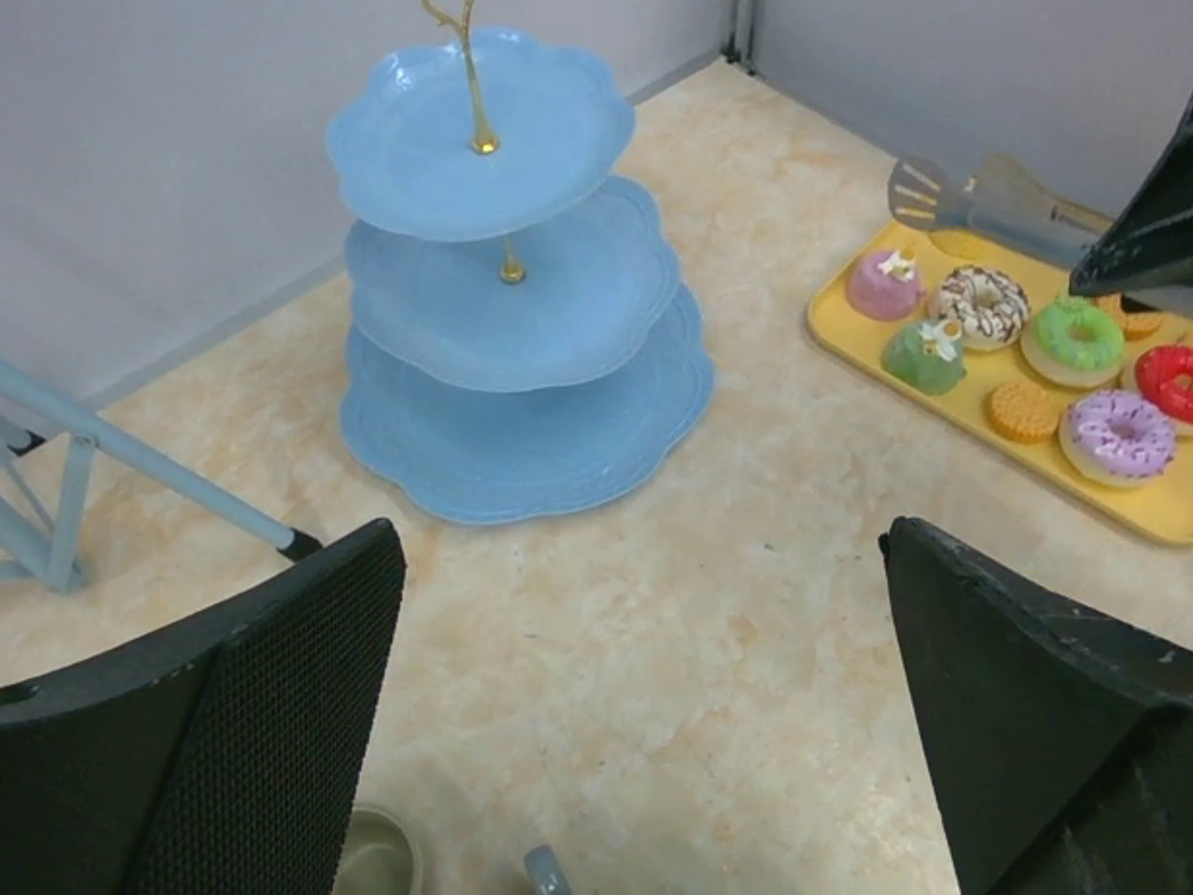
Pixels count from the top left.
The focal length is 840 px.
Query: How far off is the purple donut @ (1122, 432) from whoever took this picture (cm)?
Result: Around 55.0 centimeters.
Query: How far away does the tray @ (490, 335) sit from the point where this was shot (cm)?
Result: 49.3 centimeters from the camera.
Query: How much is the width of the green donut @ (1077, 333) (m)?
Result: Around 0.062 meters, I'd say.
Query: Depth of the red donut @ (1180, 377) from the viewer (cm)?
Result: 56.9 centimeters.
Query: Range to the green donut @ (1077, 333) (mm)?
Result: It's 590 millimeters away.
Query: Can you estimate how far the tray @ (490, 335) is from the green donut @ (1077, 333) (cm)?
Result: It's about 41.1 centimeters.
